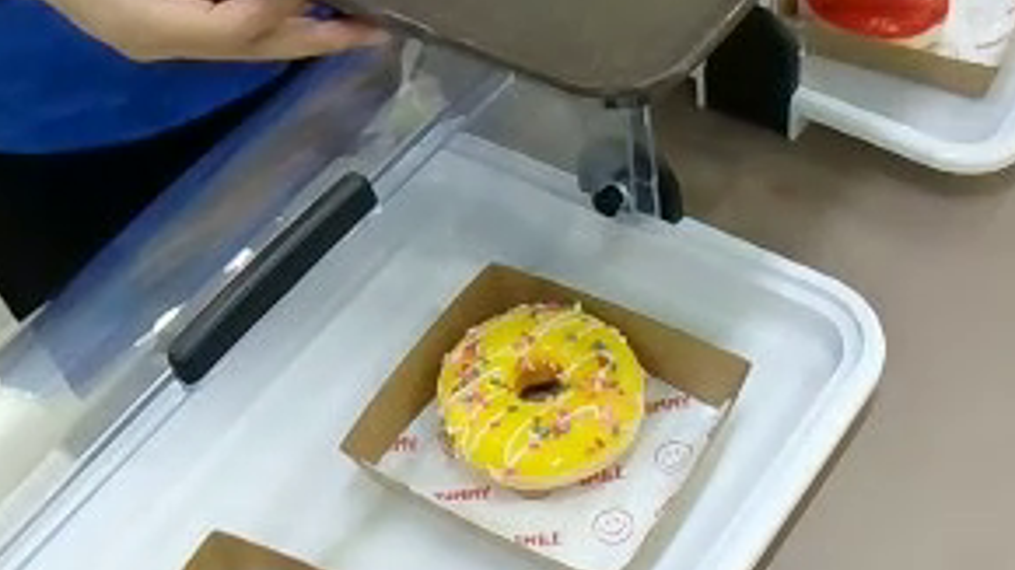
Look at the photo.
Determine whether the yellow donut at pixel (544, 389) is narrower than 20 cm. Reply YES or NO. YES
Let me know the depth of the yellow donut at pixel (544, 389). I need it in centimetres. 57.5 cm
